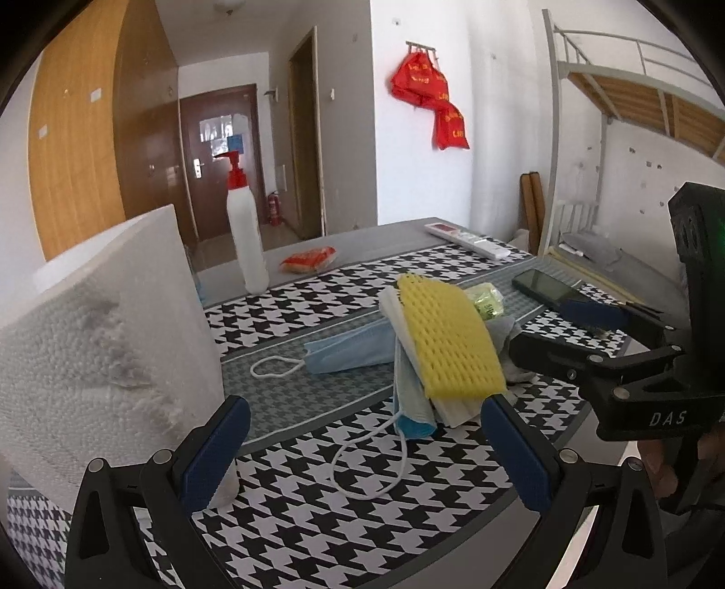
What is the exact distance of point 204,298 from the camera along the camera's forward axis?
0.36m

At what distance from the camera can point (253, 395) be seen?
0.22 metres

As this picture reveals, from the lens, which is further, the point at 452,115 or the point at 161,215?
the point at 452,115

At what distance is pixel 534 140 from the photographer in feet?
5.38

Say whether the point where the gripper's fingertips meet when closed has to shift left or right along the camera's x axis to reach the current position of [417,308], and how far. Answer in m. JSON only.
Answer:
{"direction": "right", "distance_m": 0.038}

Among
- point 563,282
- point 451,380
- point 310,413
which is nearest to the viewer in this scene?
point 451,380

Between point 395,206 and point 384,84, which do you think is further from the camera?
point 395,206

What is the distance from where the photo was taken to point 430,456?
169 millimetres

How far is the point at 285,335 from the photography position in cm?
28.7

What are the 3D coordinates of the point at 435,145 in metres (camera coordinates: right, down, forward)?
(0.402, -0.957, 1.331)

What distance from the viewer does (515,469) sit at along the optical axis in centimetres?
7.2

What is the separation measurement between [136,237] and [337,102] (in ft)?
5.87

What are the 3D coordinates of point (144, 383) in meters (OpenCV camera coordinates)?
(-0.086, 0.027, 0.082)

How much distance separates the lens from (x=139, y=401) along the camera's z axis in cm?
8.0

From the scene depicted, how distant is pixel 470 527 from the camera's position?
0.12 meters

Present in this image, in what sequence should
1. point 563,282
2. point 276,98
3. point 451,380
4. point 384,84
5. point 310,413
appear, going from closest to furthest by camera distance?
point 451,380
point 310,413
point 563,282
point 384,84
point 276,98

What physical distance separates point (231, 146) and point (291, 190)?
118.5cm

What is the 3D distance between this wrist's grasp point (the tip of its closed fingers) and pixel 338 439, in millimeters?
78

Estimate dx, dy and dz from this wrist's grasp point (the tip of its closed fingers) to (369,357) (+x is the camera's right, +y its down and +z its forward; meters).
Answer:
(0.005, 0.001, 0.107)

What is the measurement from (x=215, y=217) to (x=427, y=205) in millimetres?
2910

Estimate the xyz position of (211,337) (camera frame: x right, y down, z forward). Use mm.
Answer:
(-145, 21, 236)

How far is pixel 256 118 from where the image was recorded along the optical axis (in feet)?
8.91

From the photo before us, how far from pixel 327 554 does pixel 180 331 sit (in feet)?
0.52

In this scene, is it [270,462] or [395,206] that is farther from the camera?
[395,206]

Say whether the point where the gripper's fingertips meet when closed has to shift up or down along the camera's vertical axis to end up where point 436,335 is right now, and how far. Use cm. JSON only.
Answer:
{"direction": "up", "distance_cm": 2.1}

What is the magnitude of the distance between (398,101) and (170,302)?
1476 millimetres

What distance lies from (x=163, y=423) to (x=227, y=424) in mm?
39
